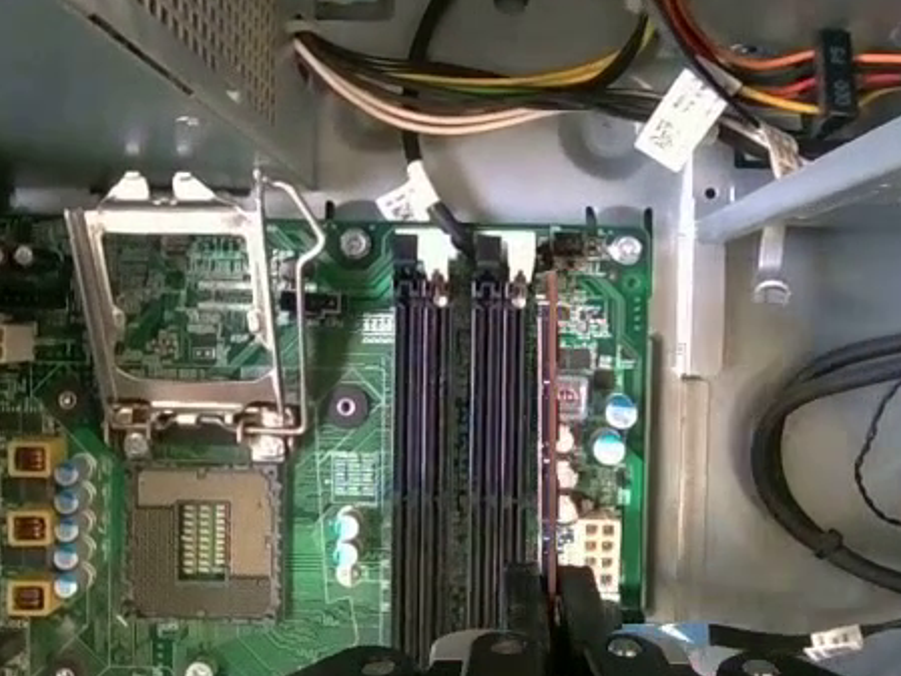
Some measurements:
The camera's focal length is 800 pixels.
- What gripper opening do I need for the processor socket? In meters, please. Tell me briefly.
- Close to 0.040 meters.
- Can you estimate how far the ram at (x=548, y=436) is from the processor socket at (x=203, y=546)? In meters, please. Tell me briefly.
- Just about 0.097 meters.
- Depth estimate for the ram, please. In meters, please. Tell me briefly.
- 0.204 meters.
- Estimate depth: the processor socket. In meters, please. Tell me briefly.
- That's 0.211 meters.
